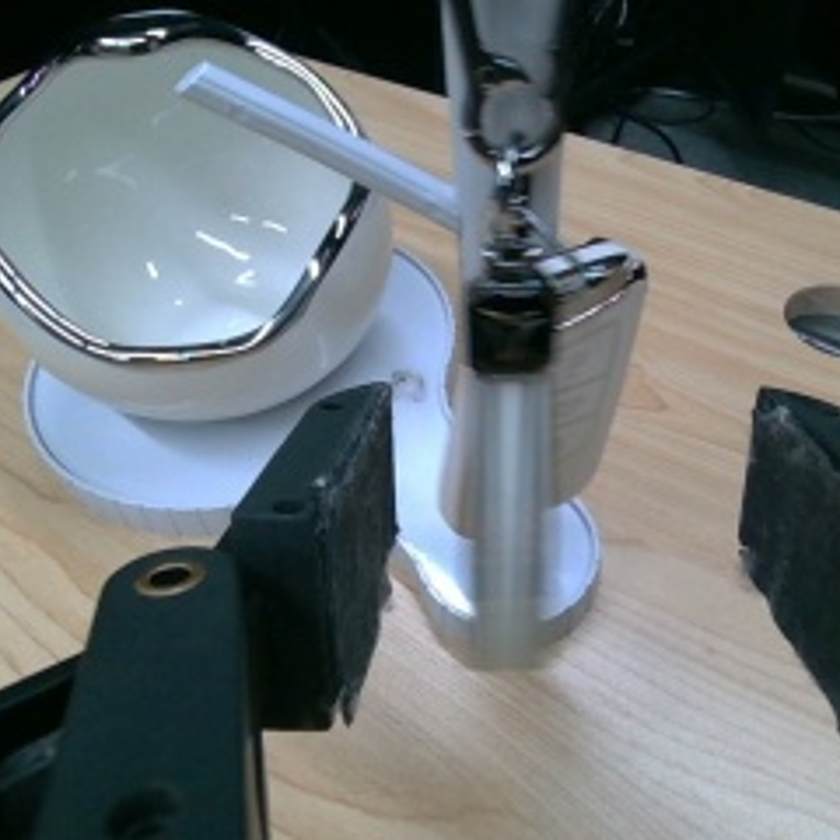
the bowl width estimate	12.4 centimetres
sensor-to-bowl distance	29.8 centimetres
